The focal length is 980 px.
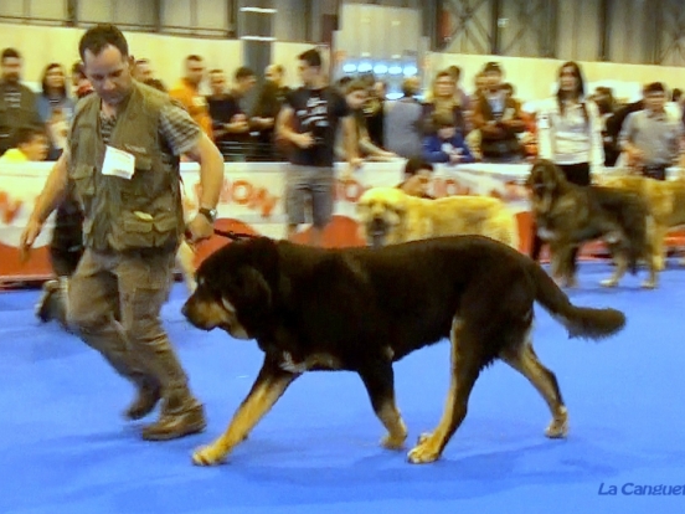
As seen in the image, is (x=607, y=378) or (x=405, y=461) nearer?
(x=405, y=461)

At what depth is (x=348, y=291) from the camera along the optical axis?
392cm

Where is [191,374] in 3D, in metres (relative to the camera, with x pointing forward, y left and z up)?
(5.62, 0.86, -0.67)

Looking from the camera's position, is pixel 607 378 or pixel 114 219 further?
pixel 607 378

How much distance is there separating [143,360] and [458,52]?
1963 centimetres

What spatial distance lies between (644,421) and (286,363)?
1874mm

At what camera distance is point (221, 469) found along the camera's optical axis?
396 cm

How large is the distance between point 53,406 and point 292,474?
1563 mm

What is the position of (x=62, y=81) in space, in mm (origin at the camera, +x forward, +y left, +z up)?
(9682, 2757, 1730)

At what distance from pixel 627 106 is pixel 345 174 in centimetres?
466

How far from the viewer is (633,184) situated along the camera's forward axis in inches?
377

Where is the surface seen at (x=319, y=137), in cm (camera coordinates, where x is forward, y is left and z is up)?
(770, 18, 94)

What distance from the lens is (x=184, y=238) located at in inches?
176

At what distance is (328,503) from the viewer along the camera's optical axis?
3.62 metres

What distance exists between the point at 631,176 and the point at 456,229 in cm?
297

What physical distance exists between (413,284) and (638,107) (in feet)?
28.5

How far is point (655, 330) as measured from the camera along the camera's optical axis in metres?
7.01

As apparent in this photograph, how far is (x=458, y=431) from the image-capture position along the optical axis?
4.52 m

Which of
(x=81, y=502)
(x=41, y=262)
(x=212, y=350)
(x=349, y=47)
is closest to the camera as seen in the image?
(x=81, y=502)

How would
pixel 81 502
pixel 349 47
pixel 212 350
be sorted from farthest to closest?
pixel 349 47
pixel 212 350
pixel 81 502

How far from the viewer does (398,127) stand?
10271mm

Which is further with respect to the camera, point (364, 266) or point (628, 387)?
point (628, 387)

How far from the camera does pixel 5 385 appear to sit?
5.29 metres
